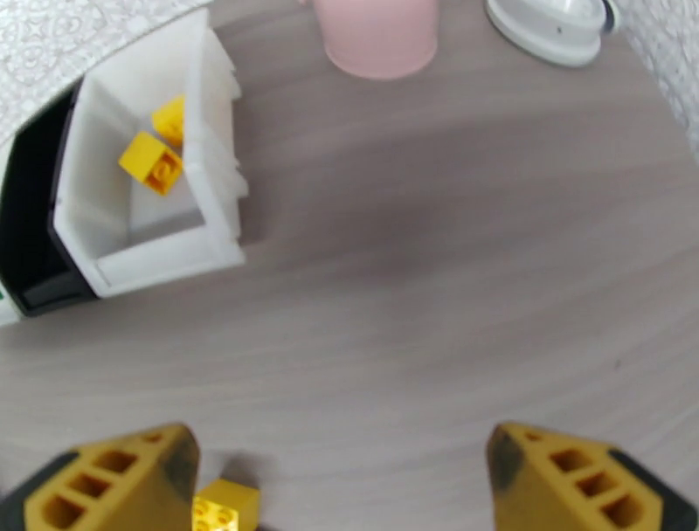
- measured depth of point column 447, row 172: 22cm
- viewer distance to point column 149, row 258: 20cm
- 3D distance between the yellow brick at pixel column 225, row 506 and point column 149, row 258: 16cm
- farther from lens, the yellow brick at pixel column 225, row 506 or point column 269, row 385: point column 269, row 385
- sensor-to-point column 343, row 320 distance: 22cm
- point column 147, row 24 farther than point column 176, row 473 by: 25cm
